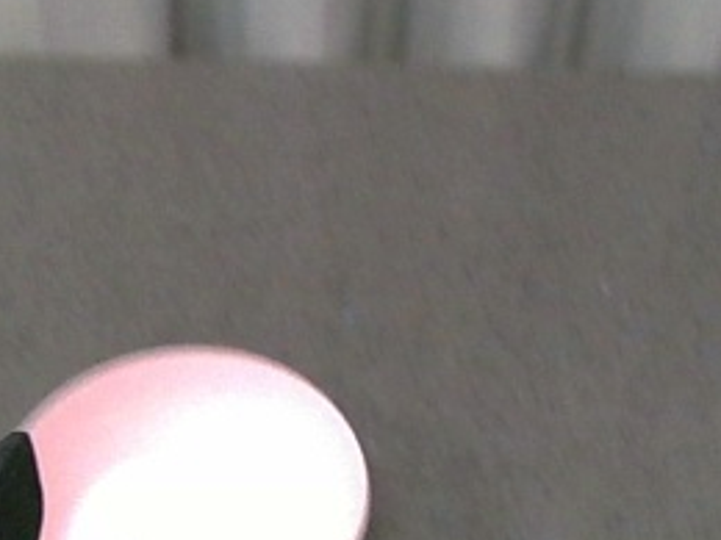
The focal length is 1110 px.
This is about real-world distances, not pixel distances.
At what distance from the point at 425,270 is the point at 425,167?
0.086 m

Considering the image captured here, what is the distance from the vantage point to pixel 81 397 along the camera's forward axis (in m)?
0.406

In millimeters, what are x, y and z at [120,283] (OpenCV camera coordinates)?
(-111, 6, 517)

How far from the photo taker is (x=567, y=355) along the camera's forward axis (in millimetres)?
500

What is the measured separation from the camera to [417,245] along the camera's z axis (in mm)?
551

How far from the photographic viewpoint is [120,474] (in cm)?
42.6

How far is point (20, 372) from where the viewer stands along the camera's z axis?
47.2 centimetres

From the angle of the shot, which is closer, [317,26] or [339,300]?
[339,300]

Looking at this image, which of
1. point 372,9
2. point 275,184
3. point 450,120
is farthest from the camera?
point 372,9

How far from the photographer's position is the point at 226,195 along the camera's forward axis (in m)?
0.573

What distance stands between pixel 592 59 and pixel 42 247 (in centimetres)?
40.2

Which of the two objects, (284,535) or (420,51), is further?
(420,51)

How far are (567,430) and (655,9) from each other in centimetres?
35.6

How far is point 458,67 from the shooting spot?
0.690m

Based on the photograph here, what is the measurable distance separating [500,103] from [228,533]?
34.1 centimetres

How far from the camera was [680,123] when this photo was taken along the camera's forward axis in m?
0.657

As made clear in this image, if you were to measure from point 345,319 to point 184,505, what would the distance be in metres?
0.122

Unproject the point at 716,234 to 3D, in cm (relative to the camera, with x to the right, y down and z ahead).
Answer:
(18.7, -1.9, 57.5)

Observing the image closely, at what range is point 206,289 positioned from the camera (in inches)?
20.44

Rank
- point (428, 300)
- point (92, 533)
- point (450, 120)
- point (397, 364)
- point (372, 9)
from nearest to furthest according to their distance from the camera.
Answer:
point (92, 533), point (397, 364), point (428, 300), point (450, 120), point (372, 9)

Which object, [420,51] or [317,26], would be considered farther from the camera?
[420,51]

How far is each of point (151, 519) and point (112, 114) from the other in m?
0.277

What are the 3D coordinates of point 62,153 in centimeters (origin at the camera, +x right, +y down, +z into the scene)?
(-15.9, -6.3, 59.0)
